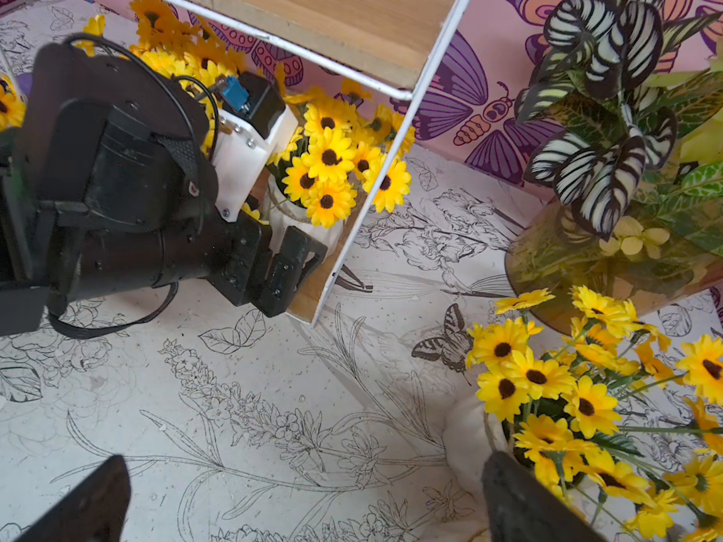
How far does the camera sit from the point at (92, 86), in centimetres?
13
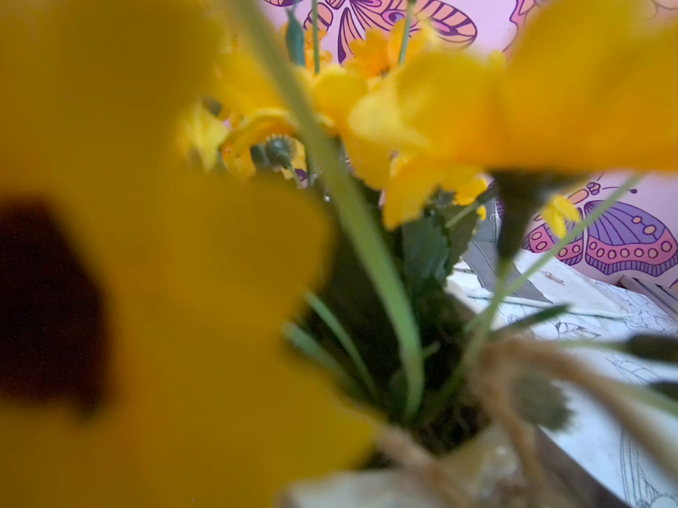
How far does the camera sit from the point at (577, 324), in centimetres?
26
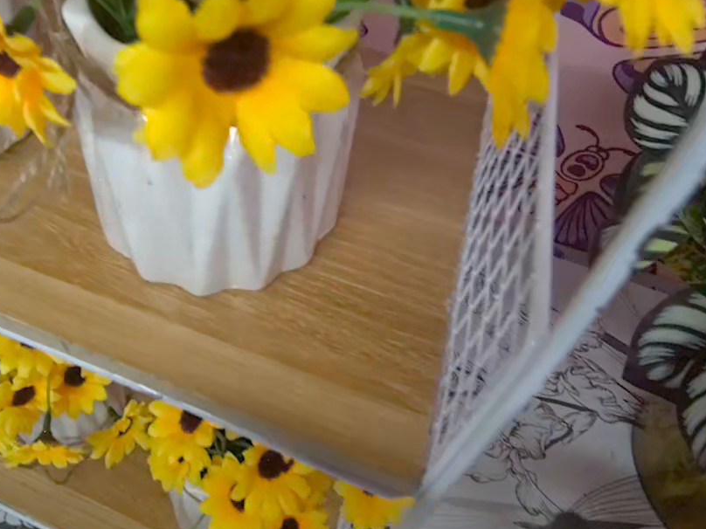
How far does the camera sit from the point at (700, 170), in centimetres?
8
